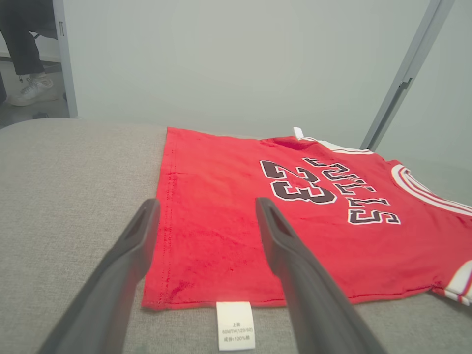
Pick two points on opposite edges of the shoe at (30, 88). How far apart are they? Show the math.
Actual size ≈ 15.2 cm
Opposite edges: (28, 77), (33, 103)
Size in pixels = √((33 - 28)² + (103 - 77)²) = 26 px
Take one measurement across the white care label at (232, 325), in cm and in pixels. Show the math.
Actual size ≈ 2.5 cm
Opposite edges: (218, 326), (253, 324)
Size in pixels = √((253 - 218)² + (326 - 324)²) = 35 px
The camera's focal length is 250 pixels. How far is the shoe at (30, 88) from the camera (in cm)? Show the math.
Depth = focal length × actual size / size in pixels = 250 × 15.2 / 26 = 146.2 cm
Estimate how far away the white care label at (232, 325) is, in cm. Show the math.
Depth = focal length × actual size / size in pixels = 250 × 2.5 / 35 = 17.9 cm
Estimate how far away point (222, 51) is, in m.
0.68
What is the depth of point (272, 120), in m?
0.79
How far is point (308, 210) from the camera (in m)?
0.28
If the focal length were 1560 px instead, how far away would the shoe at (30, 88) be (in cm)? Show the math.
Depth = focal length × actual size / size in pixels = 1560 × 15.2 / 26 = 912.0 cm
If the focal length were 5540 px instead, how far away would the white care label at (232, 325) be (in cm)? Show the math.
Depth = focal length × actual size / size in pixels = 5540 × 2.5 / 35 = 395.7 cm
